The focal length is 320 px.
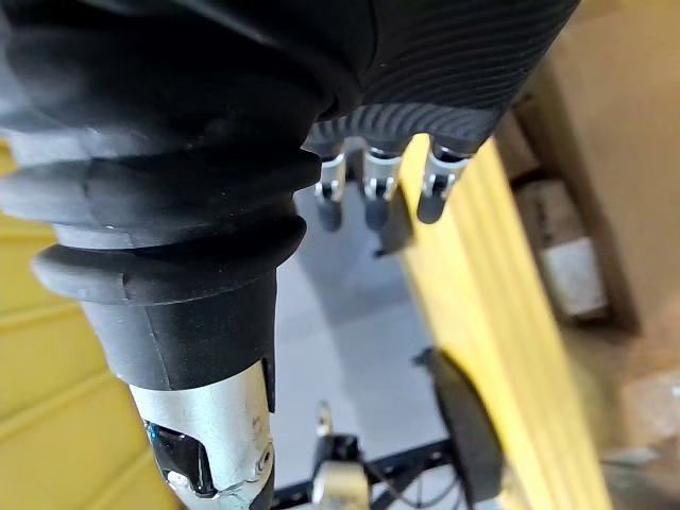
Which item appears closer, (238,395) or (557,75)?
(238,395)

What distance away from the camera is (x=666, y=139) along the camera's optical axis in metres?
0.395

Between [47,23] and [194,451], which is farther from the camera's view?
[194,451]

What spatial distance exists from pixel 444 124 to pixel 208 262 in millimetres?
79

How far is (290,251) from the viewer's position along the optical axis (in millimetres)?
80

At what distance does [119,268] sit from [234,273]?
21 mm

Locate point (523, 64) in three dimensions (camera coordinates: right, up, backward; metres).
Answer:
(0.046, 0.049, -0.077)

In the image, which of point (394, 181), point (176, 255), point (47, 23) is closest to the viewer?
point (47, 23)

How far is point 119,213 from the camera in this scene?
5.2 cm

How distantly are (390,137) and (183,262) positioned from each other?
0.077 meters

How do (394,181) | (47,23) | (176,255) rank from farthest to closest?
(394,181) → (176,255) → (47,23)

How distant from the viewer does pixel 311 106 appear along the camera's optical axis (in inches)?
2.48

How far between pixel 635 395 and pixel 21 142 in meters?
0.613

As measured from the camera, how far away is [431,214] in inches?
6.91

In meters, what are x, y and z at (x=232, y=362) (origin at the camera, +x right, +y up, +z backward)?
(-0.026, -0.024, -0.082)

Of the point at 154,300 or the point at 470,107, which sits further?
the point at 470,107

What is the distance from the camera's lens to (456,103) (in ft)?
0.286

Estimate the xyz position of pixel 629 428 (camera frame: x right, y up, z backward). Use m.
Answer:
(0.397, -0.216, -0.427)

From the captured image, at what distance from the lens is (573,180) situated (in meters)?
0.424

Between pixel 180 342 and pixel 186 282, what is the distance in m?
0.021

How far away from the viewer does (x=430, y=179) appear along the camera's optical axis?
0.151 meters

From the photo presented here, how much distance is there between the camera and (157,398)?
0.275 ft

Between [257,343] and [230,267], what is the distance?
0.095ft
